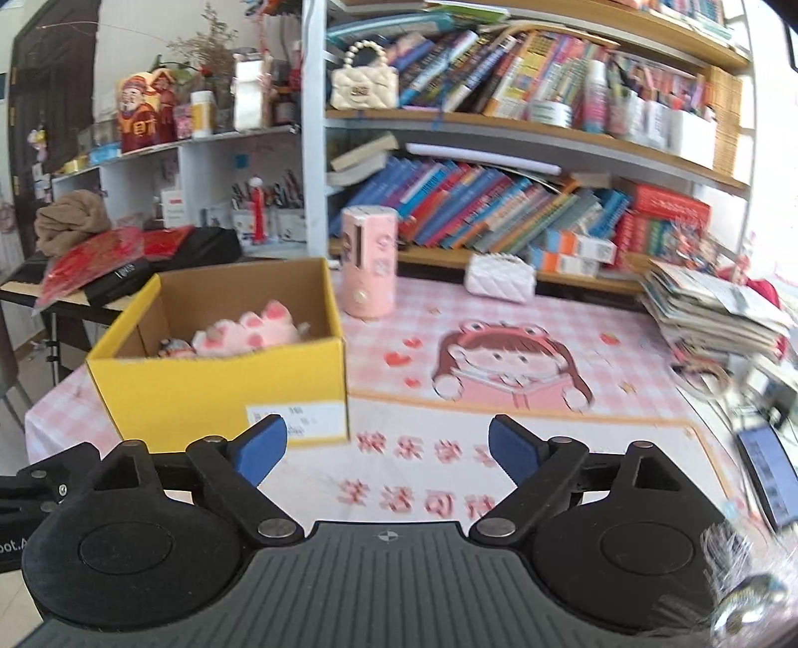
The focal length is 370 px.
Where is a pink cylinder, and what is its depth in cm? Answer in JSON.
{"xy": [369, 264], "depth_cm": 52.6}
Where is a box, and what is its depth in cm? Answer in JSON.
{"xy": [220, 384], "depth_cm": 28.7}
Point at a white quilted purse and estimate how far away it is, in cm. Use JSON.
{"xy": [499, 277], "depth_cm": 61.5}
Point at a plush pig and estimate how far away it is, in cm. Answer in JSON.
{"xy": [250, 334], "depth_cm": 33.7}
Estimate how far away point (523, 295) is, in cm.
61.6
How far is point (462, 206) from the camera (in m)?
0.720
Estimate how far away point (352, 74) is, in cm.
56.7
